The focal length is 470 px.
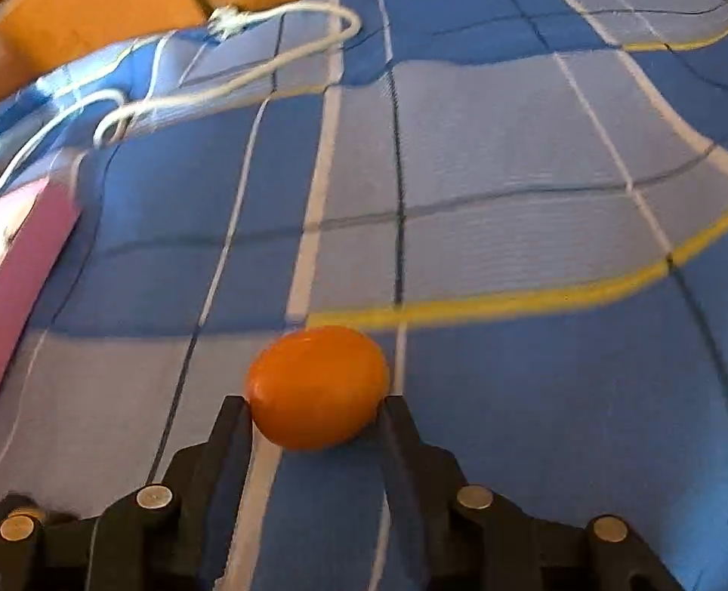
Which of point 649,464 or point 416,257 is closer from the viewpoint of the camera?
point 649,464

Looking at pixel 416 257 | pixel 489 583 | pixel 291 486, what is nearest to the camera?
pixel 489 583

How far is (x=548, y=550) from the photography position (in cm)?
7.0

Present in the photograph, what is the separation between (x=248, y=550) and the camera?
0.116m

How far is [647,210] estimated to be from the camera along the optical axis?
0.488 feet

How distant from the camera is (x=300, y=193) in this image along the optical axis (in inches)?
8.01

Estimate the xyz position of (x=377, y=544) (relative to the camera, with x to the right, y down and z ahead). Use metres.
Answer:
(0.005, 0.066, 0.110)

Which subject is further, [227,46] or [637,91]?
[227,46]

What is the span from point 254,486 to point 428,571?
7.6 cm

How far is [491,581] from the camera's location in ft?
0.196

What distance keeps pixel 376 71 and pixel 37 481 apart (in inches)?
10.46

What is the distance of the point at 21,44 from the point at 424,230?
504mm

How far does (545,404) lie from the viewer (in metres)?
0.122

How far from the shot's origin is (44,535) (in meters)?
0.062

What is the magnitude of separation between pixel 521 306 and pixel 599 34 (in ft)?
0.648

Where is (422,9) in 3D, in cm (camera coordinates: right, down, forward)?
(4.5, -19.5, 27.4)

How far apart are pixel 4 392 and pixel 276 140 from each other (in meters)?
0.194

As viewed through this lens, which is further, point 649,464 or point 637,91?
point 637,91

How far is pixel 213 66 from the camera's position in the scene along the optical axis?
30.6cm

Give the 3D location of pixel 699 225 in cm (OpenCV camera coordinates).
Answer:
(12.6, -2.5, 13.8)

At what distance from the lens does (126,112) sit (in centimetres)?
24.6

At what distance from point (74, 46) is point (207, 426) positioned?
456 mm

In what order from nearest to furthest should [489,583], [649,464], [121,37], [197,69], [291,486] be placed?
[489,583] < [649,464] < [291,486] < [197,69] < [121,37]
